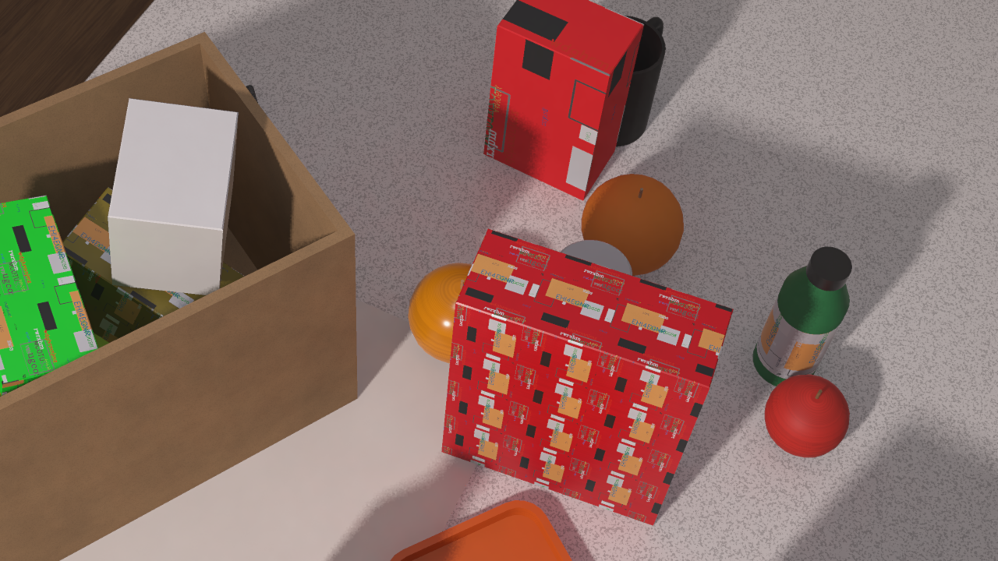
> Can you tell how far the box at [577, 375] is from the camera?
around 91.6 centimetres
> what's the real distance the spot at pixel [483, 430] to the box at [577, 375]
around 13.0 centimetres
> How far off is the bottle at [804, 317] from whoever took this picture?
around 104.3 centimetres
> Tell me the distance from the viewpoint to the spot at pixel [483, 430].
around 102.1 centimetres
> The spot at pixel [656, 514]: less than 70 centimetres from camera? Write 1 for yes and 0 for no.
0
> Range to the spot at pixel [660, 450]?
around 95.8 centimetres
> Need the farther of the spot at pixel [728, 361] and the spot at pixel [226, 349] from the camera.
the spot at pixel [728, 361]
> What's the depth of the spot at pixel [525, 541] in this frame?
around 103.5 centimetres
